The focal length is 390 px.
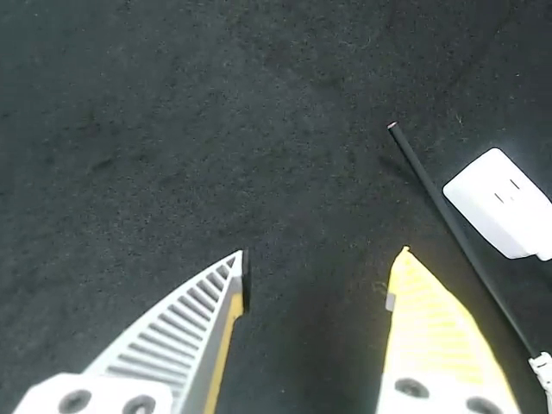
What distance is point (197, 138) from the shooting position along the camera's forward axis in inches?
7.99

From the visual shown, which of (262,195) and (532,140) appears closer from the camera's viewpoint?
(262,195)

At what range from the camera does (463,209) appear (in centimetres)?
19.7

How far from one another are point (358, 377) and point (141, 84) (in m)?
0.180

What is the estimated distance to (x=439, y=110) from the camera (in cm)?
21.9

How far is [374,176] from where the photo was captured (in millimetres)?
204

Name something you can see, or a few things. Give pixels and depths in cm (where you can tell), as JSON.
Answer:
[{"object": "black cord", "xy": [454, 228]}, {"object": "white outlet", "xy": [498, 203], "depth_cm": 18.5}]

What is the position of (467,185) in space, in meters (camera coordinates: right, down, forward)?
(0.097, -0.008, 0.190)

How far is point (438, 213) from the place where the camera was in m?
0.202

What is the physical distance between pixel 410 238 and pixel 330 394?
8.3cm

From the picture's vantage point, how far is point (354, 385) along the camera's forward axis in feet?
0.571

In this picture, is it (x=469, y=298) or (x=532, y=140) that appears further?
(x=532, y=140)

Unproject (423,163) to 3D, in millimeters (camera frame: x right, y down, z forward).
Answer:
(83, -21, 209)

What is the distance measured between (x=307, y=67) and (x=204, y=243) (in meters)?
0.114

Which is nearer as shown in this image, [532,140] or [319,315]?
[319,315]

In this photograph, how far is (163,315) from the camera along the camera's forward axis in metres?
0.097

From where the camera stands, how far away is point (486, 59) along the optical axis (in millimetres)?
232

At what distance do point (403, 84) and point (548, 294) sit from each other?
132mm
